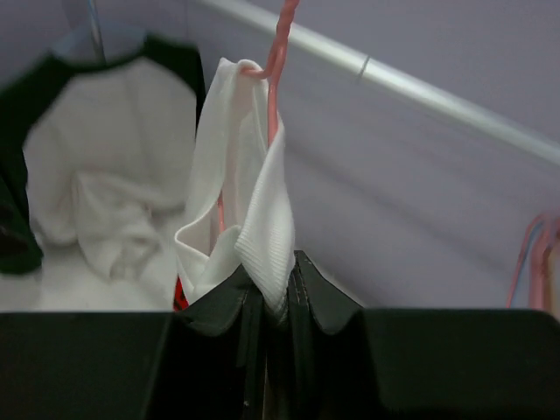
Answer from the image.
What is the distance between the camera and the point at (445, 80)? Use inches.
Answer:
18
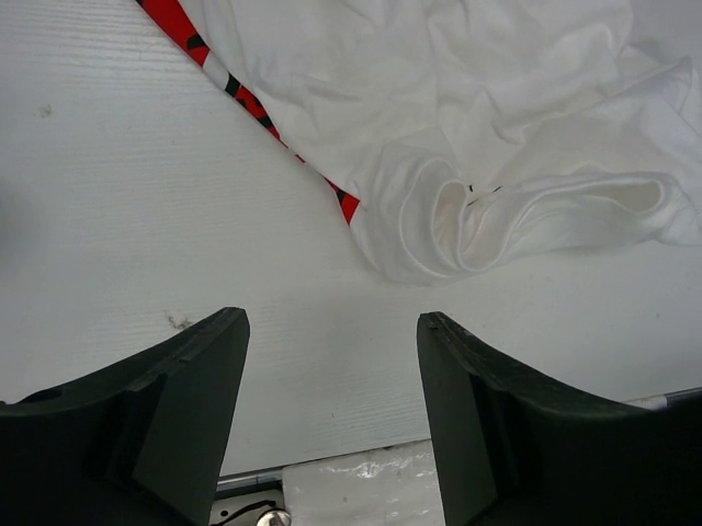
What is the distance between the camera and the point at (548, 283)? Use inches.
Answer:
15
